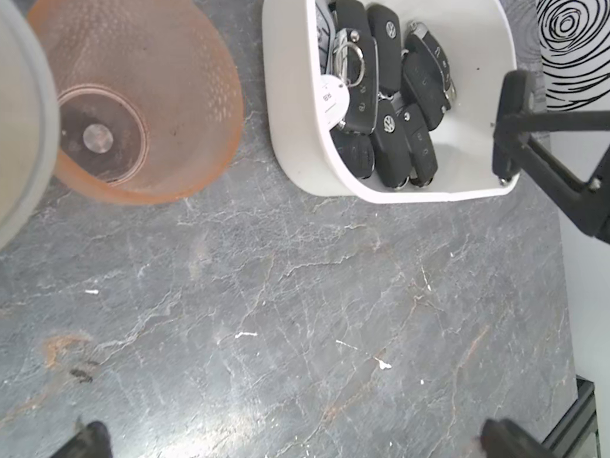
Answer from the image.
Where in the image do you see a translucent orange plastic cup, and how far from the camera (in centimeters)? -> <134, 85>, 18.9 centimeters
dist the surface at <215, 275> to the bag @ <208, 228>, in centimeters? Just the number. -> bag not found
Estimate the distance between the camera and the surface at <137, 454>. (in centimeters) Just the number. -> 20.1
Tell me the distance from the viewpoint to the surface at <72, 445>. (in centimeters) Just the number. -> 8.4
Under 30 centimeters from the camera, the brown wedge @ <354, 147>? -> no brown wedge in this image
